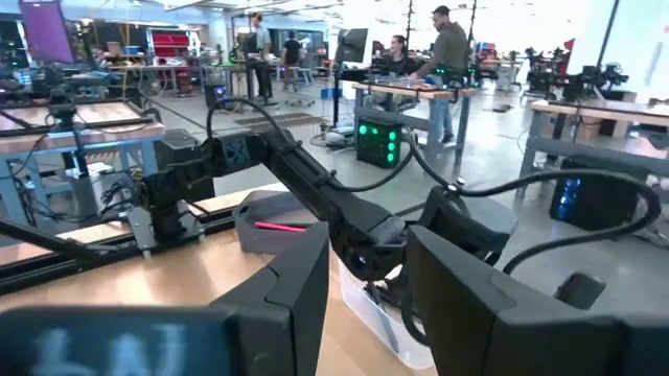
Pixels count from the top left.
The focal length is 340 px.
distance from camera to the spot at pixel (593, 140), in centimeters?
~277.4 centimeters
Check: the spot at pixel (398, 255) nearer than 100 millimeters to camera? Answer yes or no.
No
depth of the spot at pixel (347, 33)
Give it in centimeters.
~429.2 centimeters
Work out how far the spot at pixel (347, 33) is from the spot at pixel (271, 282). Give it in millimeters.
~4663 millimeters
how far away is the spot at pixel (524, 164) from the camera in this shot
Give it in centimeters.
~316.1 centimeters
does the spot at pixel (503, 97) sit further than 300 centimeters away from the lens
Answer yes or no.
Yes
